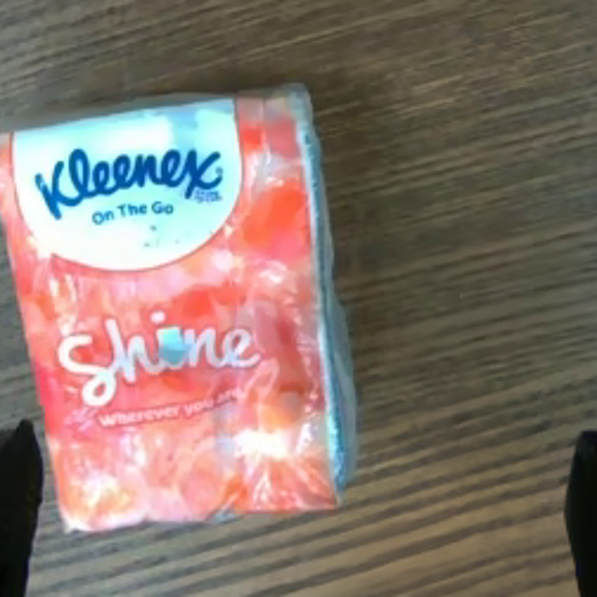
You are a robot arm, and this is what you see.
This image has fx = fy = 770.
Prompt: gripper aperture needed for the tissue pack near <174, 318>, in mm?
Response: Roughly 53 mm.

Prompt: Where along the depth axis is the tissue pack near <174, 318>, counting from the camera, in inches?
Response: Roughly 5.0 in.

